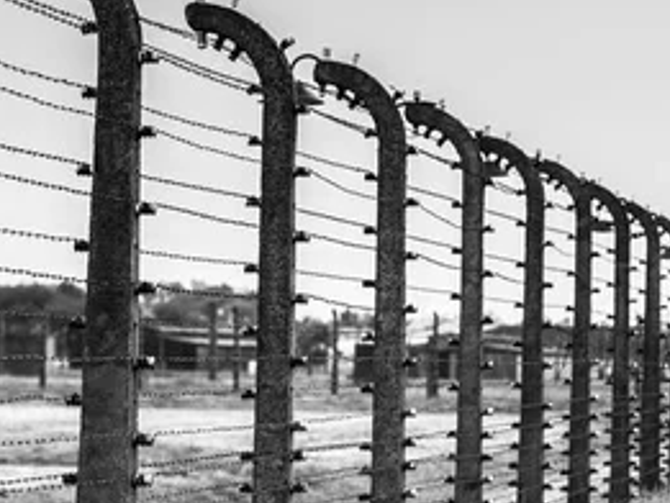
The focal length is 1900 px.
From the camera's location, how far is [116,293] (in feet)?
25.6

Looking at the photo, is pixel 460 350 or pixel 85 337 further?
pixel 460 350

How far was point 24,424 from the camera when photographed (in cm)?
3594

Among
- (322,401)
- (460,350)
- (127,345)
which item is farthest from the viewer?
(322,401)

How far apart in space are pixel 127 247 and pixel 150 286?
0.80ft

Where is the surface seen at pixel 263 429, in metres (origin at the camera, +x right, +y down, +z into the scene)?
(-0.37, 0.91, 9.67)

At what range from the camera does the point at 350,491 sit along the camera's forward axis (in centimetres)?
2401

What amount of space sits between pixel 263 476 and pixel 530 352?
20.8 ft

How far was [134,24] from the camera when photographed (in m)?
7.91

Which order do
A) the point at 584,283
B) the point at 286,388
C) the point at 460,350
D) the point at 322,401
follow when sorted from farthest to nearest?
the point at 322,401
the point at 584,283
the point at 460,350
the point at 286,388

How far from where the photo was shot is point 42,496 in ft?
70.6

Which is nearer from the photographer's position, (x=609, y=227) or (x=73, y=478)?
(x=73, y=478)

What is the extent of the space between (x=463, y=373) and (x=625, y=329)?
5972 mm

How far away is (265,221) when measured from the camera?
9.78 meters

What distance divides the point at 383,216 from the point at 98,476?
4087mm

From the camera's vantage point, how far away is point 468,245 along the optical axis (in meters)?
13.8

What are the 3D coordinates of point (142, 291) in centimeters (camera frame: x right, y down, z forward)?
(-81, 17, 794)

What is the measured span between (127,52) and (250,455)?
8.49ft

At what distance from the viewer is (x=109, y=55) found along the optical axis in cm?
792

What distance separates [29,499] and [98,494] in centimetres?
1363

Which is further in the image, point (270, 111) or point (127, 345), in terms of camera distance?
point (270, 111)

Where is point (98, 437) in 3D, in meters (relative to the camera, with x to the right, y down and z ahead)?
(-0.97, 0.77, 7.77)

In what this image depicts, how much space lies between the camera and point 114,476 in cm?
778
